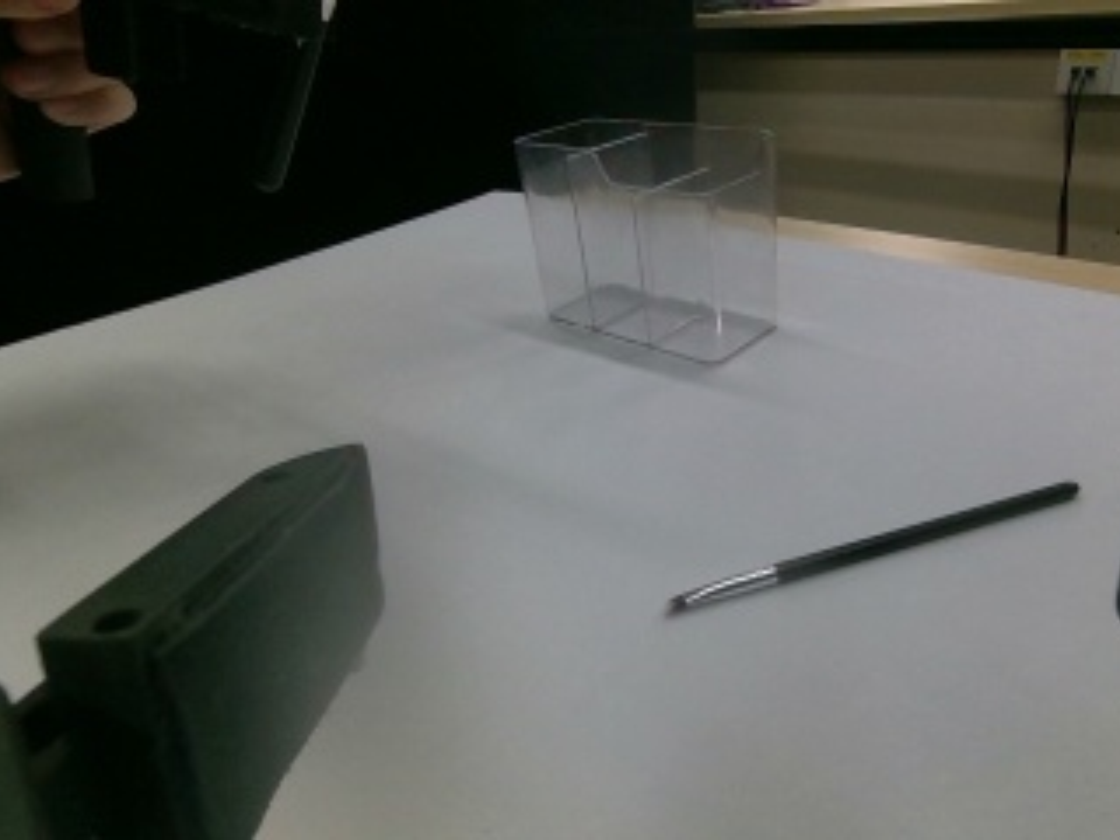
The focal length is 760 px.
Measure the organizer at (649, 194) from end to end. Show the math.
Real size ~ 11.9 cm
Edges: (645, 124), (645, 344)
Size in pixels = 344 - 124 = 220 px
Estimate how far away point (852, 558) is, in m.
0.25
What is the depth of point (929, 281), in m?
0.44
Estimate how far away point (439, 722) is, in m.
0.21
